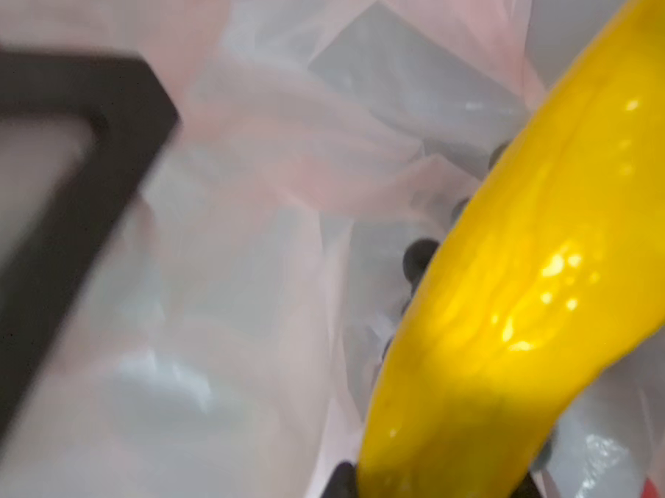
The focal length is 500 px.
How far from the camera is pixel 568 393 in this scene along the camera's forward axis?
0.067 m

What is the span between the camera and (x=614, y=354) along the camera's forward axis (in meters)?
0.065

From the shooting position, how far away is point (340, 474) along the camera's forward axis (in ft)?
0.281

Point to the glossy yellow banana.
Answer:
(641, 191)

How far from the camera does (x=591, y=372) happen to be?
0.066m

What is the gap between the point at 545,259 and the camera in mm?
60
